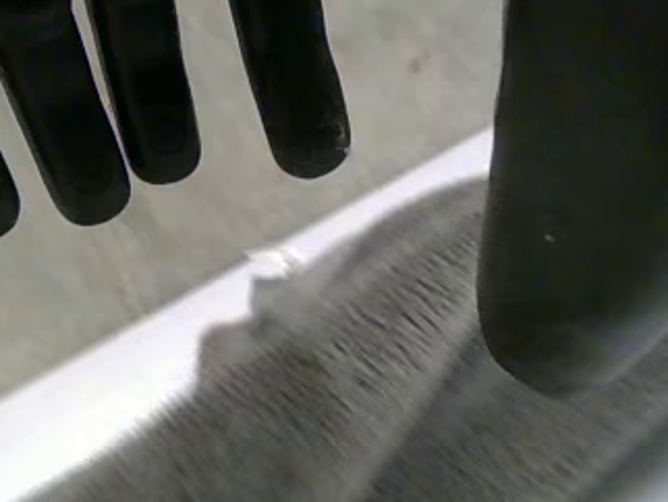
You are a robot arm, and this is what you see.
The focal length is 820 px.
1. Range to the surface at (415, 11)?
Around 0.947 m
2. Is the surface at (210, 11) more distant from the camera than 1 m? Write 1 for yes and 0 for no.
0
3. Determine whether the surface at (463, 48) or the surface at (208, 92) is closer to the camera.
The surface at (208, 92)
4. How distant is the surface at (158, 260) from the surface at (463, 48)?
Around 0.453 m
